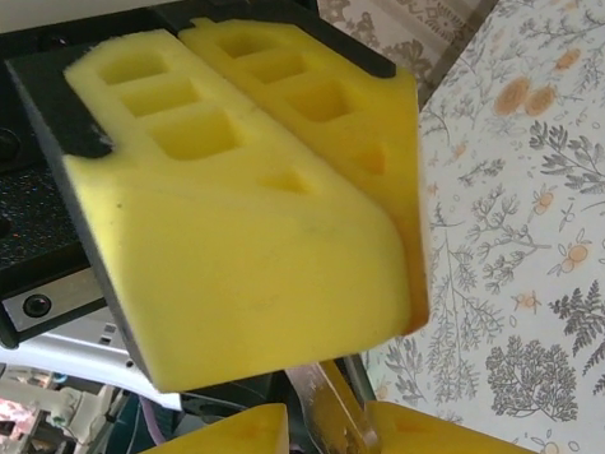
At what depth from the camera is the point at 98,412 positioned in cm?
122.3

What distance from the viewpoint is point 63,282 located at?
117mm

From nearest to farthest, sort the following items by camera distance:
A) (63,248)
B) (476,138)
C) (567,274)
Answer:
(63,248) → (567,274) → (476,138)

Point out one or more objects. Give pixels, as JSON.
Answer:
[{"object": "thin key", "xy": [335, 422]}]

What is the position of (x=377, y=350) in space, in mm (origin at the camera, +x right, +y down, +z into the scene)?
(68, 111, 448)

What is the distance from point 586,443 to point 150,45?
11.11 inches

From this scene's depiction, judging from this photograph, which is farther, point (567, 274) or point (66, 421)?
point (66, 421)

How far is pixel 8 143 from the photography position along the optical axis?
9.7 centimetres

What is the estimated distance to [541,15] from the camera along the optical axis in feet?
1.52

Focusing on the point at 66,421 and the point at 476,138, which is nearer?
the point at 476,138

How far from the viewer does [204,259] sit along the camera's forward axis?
0.06m

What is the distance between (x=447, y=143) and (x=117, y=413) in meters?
1.05

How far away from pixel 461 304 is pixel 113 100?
0.36 metres

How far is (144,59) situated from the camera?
80mm

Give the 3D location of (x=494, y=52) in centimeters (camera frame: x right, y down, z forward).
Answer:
(19.9, -18.0, 50.9)

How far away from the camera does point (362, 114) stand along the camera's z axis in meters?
0.07

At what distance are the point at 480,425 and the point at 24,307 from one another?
290 millimetres

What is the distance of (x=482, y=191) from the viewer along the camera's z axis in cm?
42.4
